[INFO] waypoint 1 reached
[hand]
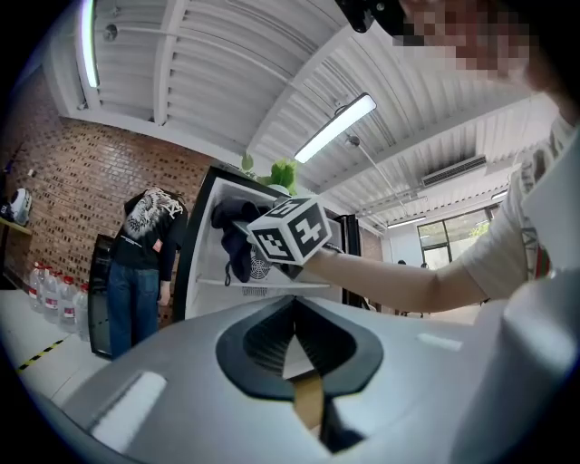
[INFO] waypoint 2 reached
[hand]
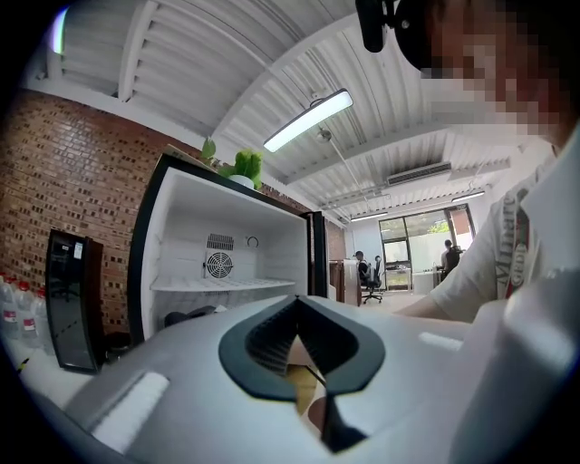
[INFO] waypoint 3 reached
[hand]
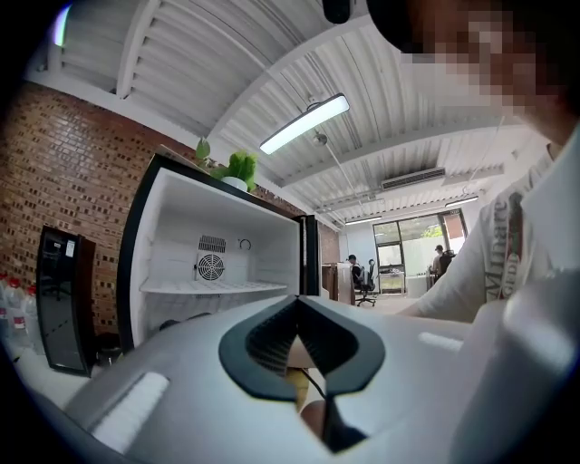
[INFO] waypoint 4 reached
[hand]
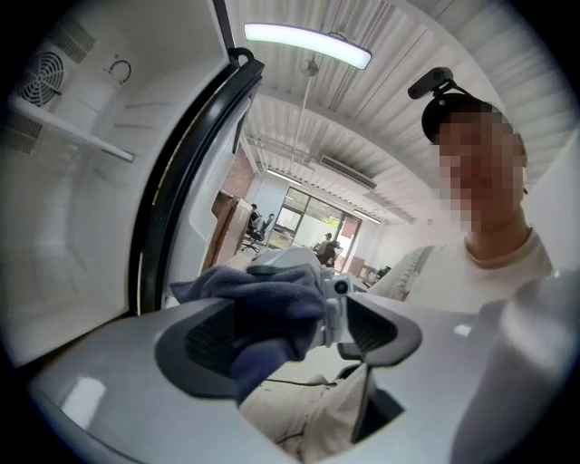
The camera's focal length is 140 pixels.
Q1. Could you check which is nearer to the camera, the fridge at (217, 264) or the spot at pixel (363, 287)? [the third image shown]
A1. fridge at (217, 264)

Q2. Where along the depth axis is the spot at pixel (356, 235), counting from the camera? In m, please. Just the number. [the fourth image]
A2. 4.43

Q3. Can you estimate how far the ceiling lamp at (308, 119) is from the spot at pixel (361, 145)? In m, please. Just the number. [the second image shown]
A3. 1.22

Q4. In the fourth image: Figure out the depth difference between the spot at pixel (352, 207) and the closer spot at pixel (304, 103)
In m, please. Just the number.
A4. 2.87

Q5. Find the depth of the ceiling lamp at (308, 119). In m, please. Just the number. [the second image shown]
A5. 1.23

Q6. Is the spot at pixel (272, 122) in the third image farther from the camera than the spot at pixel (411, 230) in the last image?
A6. Nope.

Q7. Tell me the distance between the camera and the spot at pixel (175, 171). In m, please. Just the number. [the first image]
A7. 1.37

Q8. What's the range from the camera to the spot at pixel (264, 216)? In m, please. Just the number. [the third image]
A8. 0.36

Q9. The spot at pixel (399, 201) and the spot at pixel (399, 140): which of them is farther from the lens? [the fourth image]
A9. spot at pixel (399, 201)

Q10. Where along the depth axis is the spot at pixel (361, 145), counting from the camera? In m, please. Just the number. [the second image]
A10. 1.94

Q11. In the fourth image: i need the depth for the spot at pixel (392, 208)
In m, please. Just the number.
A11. 3.66

